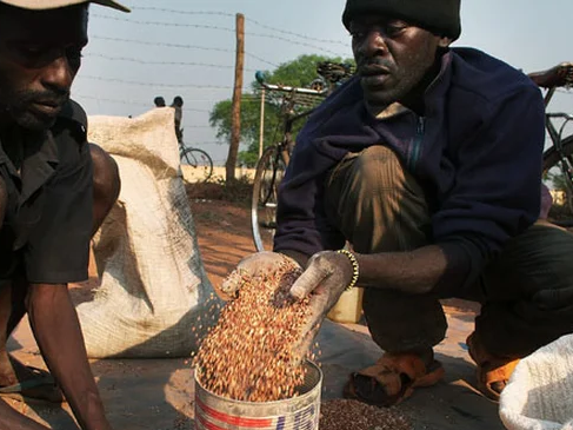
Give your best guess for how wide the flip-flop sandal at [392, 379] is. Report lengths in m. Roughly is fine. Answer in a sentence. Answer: The breadth of the flip-flop sandal at [392, 379] is about 0.1 m.
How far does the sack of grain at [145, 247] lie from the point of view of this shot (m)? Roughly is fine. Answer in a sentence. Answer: Measured from the camera, the sack of grain at [145, 247] is 1.7 m away.
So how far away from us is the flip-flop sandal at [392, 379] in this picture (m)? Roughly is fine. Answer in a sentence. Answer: Along the camera's viewing axis, the flip-flop sandal at [392, 379] is 1.6 m out.
